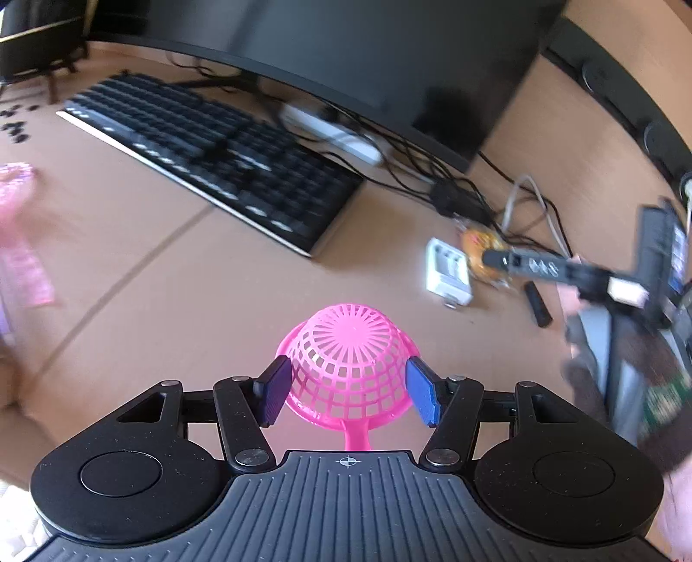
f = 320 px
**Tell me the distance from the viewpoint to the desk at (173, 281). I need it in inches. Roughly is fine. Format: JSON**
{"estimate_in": 9}

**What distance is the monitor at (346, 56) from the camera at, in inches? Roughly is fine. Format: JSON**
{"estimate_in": 12}

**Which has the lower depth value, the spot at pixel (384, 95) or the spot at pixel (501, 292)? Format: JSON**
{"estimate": "spot at pixel (384, 95)"}

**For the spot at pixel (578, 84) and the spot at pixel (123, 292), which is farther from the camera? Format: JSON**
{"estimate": "spot at pixel (578, 84)"}

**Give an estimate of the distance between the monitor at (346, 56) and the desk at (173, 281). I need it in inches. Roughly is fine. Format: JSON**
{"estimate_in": 12}

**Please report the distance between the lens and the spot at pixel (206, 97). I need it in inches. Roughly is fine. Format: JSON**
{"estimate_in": 13}

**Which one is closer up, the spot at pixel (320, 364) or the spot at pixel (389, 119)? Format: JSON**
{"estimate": "spot at pixel (320, 364)"}

